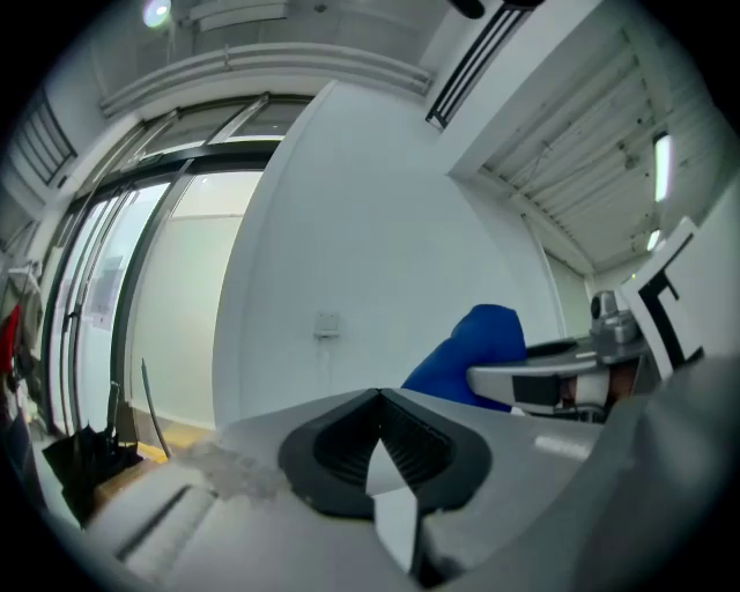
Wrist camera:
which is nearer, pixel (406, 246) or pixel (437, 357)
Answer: Pixel (437, 357) is nearer.
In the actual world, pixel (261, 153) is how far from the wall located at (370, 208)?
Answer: Around 1177 mm, point to point.
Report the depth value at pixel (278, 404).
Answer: Roughly 445 mm from the viewpoint.
